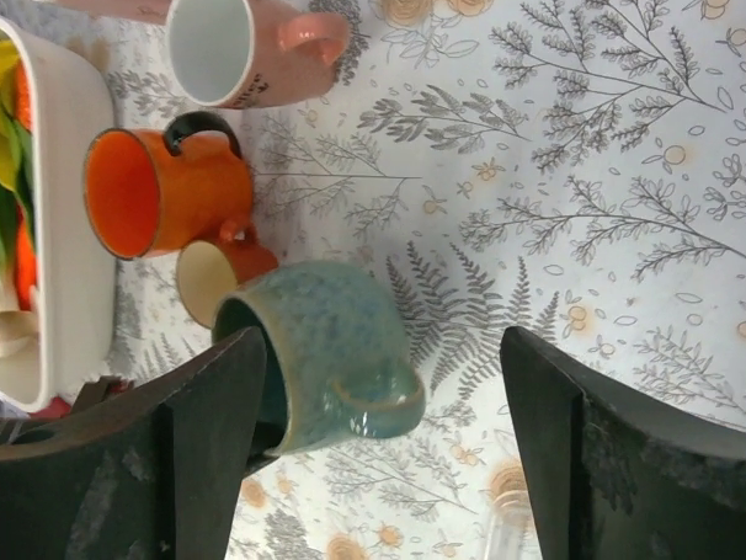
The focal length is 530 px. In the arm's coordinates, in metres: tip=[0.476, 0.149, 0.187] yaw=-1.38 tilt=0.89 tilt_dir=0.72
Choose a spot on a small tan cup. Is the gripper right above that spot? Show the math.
Small tan cup: at (209, 277)
Where the gripper would land: (552, 266)
Gap right in the image ≈ -0.218 m
Gap up in the image ≈ -0.016 m
Image right, in the arm's axes = (cos(yaw), sin(yaw)) = (cos(-1.38), sin(-1.38)) = (0.190, -0.982)
Image up, in the arm's axes = (-sin(yaw), cos(yaw)) = (0.982, 0.190)
Move = gap right × image right + gap up × image up = -0.218 × (0.190, -0.982) + (-0.016) × (0.982, 0.190) = (-0.057, 0.211) m
Target = tip + move = (0.476, 0.149) + (-0.057, 0.211) = (0.419, 0.360) m
Distance to move = √((-0.057)² + 0.211²) = 0.219 m
Lined up (within 0.02 m)? 0.219 ≥ 0.02, so no
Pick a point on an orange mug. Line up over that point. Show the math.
Orange mug: at (160, 191)
Where the gripper would land: (552, 266)
Gap right in the image ≈ -0.218 m
Gap up in the image ≈ 0.042 m
Image right, in the arm's axes = (cos(yaw), sin(yaw)) = (cos(-1.38), sin(-1.38)) = (0.190, -0.982)
Image up, in the arm's axes = (-sin(yaw), cos(yaw)) = (0.982, 0.190)
Move = gap right × image right + gap up × image up = -0.218 × (0.190, -0.982) + 0.042 × (0.982, 0.190) = (0.000, 0.222) m
Target = tip + move = (0.476, 0.149) + (0.000, 0.222) = (0.476, 0.371) m
Distance to move = √(0.000² + 0.222²) = 0.222 m
Lined up before moving (within 0.02 m)? 0.222 ≥ 0.02, so no
